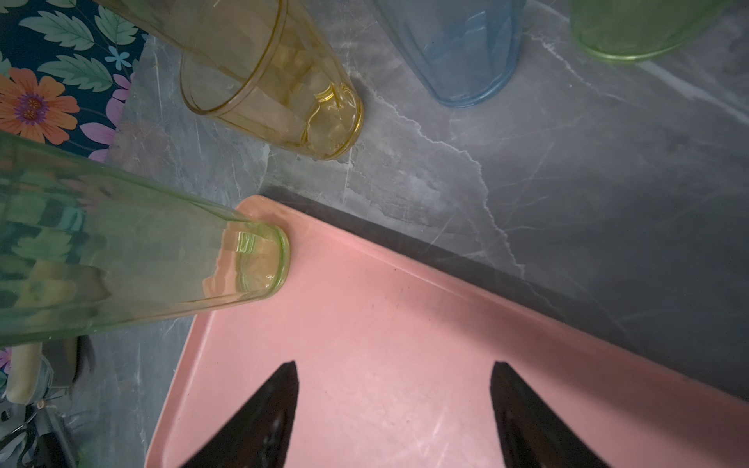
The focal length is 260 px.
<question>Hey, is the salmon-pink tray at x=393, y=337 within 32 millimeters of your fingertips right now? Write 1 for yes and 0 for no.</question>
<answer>0</answer>
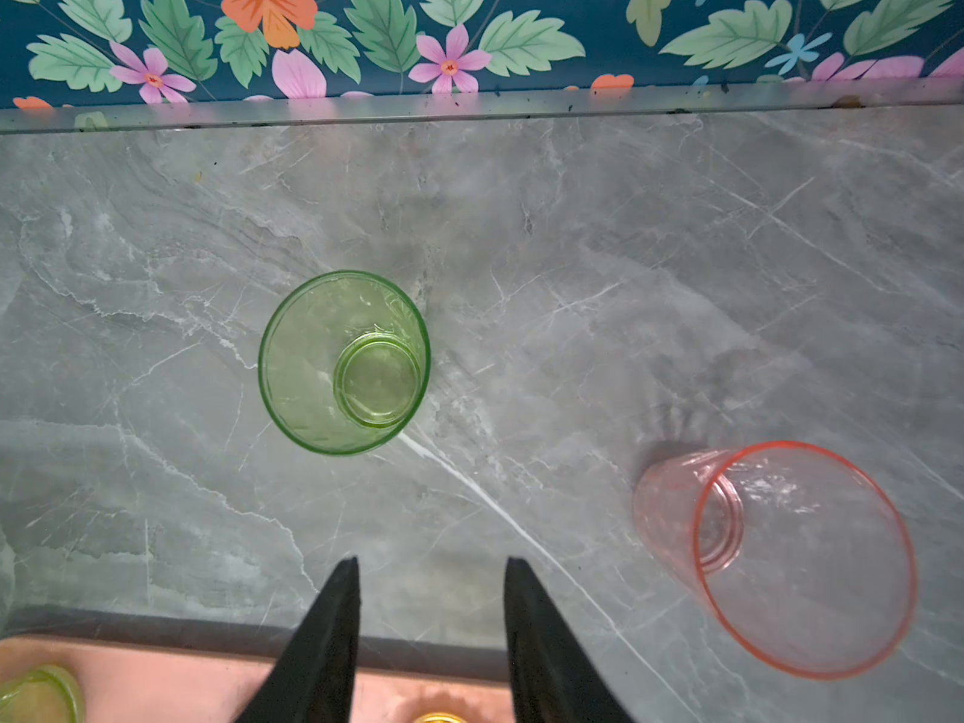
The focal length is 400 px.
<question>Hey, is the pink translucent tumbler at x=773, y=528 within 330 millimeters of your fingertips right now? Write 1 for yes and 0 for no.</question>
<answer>1</answer>
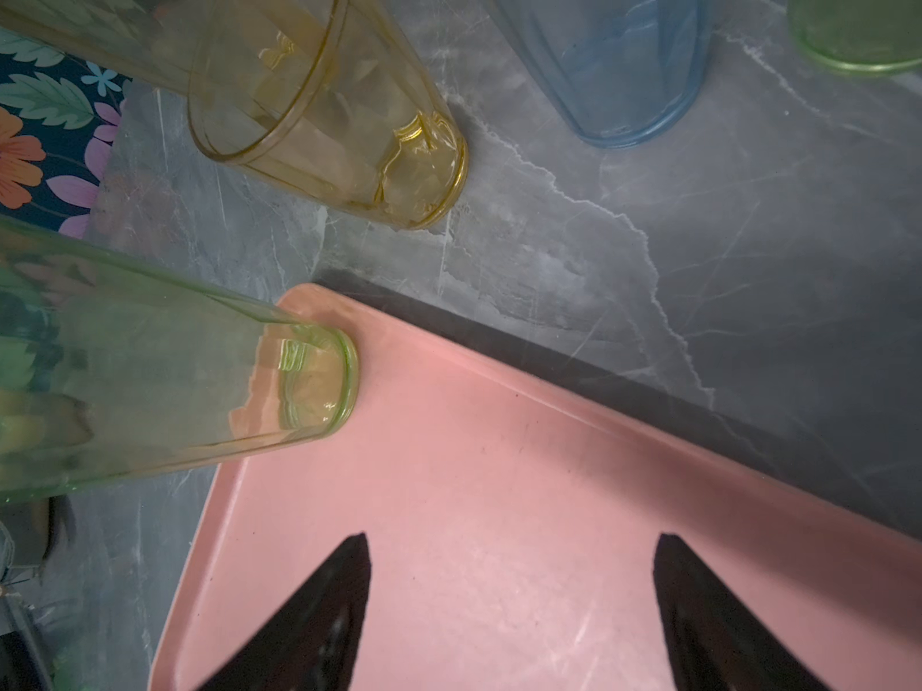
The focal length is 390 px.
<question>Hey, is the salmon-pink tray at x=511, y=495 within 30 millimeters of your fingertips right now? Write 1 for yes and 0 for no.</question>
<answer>0</answer>
